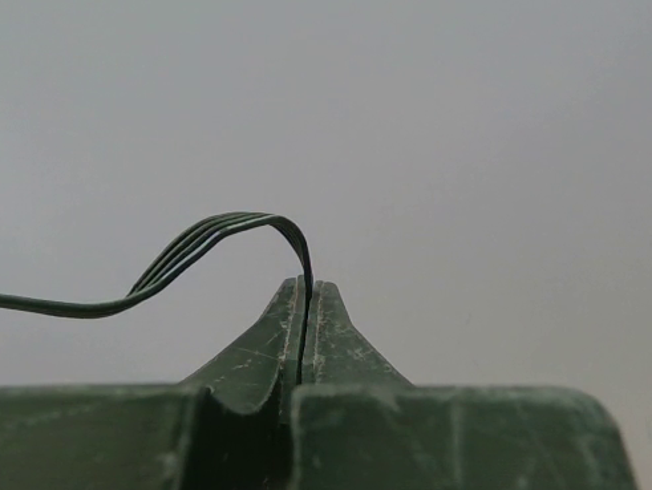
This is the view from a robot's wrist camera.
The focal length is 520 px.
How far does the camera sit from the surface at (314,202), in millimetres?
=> 486 mm, roughly.
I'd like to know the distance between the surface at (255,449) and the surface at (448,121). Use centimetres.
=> That's roughly 46.6 cm.
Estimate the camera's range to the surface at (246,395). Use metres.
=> 0.072 m.
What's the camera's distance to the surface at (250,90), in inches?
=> It's 18.4 in away.
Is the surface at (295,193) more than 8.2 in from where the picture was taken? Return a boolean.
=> True
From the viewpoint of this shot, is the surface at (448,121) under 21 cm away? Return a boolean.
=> False
